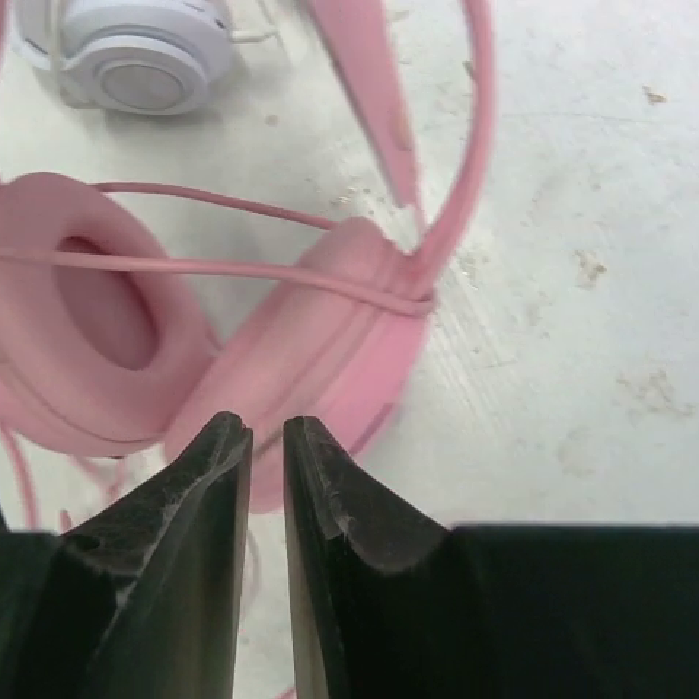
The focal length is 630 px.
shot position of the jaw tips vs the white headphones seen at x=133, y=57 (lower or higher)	lower
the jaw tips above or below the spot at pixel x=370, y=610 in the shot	above
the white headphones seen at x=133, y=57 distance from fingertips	23.1 cm
